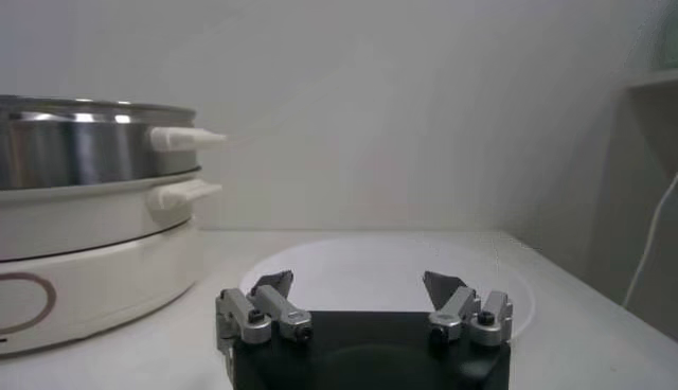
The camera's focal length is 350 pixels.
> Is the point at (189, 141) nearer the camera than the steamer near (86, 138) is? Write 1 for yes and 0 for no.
0
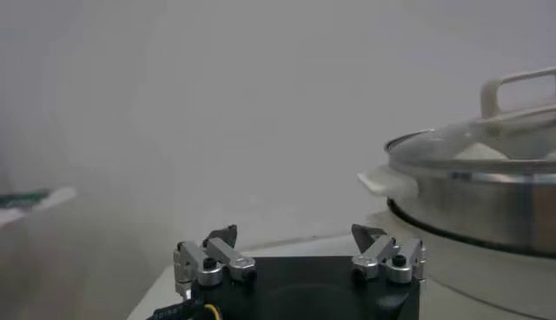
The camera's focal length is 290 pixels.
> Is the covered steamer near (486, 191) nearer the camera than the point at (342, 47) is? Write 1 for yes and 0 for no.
1
